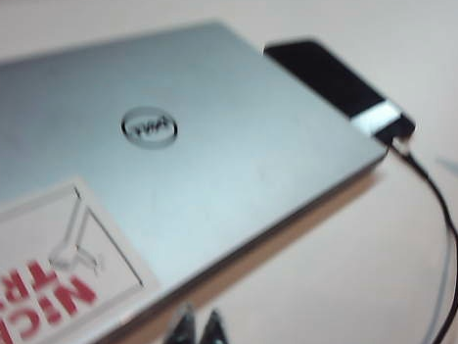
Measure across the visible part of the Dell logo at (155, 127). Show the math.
Real size ≈ 4.0 cm
Edges: (121, 127), (177, 127)
Apparent size = 177 − 121 = 56 px
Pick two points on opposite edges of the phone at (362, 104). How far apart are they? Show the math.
Real size ≈ 16.4 cm
Edges: (285, 43), (405, 138)
Apparent size = √((405 − 285)² + (138 − 43)²) = 153 px
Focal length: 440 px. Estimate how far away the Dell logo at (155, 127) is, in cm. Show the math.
Distance from the camera = focal length × real size ÷ apparent size = 440 × 4.0 ÷ 56 = 31.4 cm
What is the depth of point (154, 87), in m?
0.36
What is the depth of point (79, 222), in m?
0.25
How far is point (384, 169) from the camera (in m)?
0.38
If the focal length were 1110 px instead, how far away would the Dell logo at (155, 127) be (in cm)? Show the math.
Distance from the camera = focal length × real size ÷ apparent size = 1110 × 4.0 ÷ 56 = 79.3 cm
